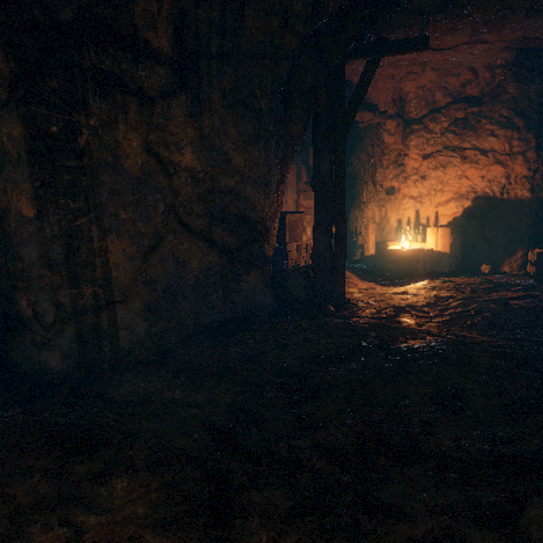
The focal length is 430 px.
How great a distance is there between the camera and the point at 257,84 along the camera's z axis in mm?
6434

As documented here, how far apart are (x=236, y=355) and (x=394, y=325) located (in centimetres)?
257

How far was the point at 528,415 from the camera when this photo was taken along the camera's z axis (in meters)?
3.92

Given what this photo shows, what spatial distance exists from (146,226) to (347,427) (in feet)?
11.2

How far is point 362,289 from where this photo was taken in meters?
9.50

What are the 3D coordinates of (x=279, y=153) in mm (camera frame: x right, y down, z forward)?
(106, -1882, 7176)

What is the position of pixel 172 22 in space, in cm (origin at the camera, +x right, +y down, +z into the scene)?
(-119, -293, 527)

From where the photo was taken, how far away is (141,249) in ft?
17.7

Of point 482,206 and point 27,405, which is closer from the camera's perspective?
point 27,405

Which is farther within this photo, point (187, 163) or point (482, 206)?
point (482, 206)

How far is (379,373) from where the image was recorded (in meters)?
4.78

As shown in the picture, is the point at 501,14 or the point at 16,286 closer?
the point at 16,286

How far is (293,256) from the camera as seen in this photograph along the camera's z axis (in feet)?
35.2

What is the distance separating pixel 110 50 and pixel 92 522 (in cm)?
465

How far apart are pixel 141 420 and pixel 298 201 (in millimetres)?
10928

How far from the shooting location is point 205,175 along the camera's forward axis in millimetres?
6079

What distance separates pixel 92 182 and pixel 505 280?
25.9ft

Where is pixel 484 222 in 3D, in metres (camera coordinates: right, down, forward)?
(5.00, -1.11, 10.74)

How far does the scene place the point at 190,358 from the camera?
5327 mm

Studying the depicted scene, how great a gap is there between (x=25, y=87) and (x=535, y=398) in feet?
19.3

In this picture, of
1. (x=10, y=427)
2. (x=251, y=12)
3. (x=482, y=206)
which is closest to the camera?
(x=10, y=427)

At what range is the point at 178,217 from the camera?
235 inches

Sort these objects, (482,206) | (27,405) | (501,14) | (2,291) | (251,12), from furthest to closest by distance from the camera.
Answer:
(482,206), (501,14), (251,12), (2,291), (27,405)
